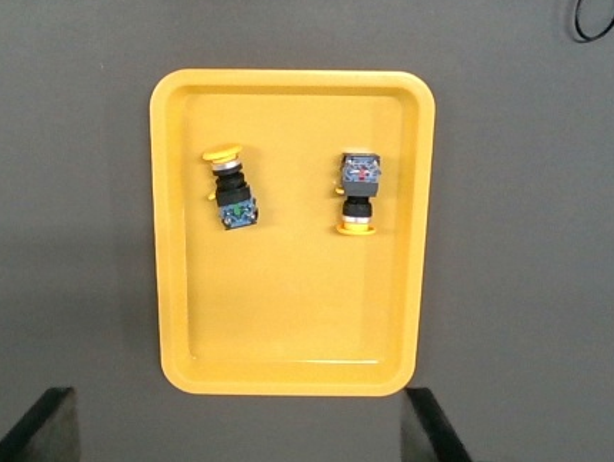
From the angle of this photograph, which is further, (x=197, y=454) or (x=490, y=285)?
(x=197, y=454)

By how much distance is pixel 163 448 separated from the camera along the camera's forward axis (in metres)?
0.634

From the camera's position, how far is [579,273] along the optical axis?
59.9 centimetres

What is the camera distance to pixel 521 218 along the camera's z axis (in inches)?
22.81

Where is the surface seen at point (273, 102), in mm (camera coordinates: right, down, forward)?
(-33, -125, 534)

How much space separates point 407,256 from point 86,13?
392mm

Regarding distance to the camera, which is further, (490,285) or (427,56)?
(490,285)

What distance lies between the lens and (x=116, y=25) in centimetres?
50.8

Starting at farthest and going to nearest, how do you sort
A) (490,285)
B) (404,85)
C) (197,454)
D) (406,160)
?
1. (197,454)
2. (490,285)
3. (406,160)
4. (404,85)

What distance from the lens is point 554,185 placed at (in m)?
0.572

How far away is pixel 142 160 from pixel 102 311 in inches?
6.75

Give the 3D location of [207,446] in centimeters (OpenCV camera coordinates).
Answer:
(-11.5, 24.8, 63.6)

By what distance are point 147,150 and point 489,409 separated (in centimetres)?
46.7

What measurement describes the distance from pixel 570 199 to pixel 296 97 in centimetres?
29.6

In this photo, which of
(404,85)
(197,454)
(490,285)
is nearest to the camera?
(404,85)

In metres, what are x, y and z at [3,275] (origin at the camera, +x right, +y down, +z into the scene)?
(-0.325, 0.048, 0.570)

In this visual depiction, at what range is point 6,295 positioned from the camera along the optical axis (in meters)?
0.576

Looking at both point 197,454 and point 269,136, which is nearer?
point 269,136

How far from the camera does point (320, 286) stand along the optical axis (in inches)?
23.14

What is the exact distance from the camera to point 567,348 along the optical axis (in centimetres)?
62.2

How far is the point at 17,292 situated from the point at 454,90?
0.499 metres

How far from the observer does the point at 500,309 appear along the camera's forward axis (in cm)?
60.6

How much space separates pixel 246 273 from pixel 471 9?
339 mm
